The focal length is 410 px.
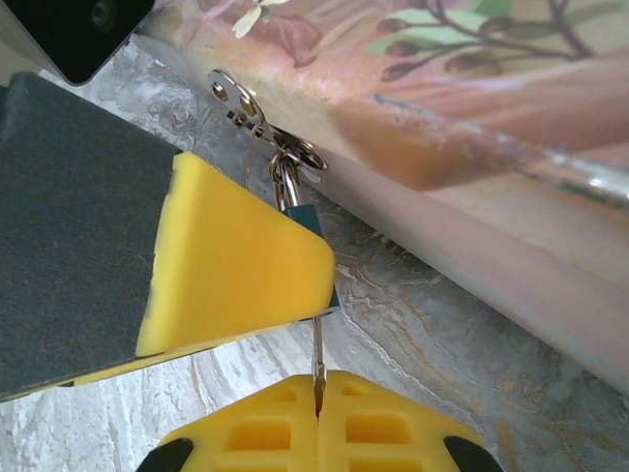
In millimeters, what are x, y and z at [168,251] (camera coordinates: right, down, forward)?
(-23, 2, 63)

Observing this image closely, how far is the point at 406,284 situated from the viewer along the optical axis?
15.4cm

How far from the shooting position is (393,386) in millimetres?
142

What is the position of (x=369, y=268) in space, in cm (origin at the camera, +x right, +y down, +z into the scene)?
(2.2, 1.3, 16.4)

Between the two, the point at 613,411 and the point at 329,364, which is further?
the point at 329,364

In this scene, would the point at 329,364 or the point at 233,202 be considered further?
the point at 329,364

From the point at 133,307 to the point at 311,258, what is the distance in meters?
0.038

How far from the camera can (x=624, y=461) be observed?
0.347ft

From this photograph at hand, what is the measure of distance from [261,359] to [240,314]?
4.36 inches

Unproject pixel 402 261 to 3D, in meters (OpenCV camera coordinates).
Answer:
(0.035, 0.010, 0.159)

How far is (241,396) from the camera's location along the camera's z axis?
171mm

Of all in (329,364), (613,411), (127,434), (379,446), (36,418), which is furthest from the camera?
(36,418)

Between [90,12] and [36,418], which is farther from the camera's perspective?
[36,418]

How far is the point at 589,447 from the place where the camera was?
11.0cm

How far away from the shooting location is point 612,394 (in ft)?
0.368

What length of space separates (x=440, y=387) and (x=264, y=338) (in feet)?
0.253

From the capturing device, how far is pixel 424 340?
5.63 inches

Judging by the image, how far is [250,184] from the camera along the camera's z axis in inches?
8.64

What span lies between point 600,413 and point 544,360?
18 millimetres

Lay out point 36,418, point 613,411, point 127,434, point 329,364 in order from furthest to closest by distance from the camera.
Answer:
point 36,418, point 127,434, point 329,364, point 613,411

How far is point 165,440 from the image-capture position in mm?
64

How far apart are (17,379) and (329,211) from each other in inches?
5.66
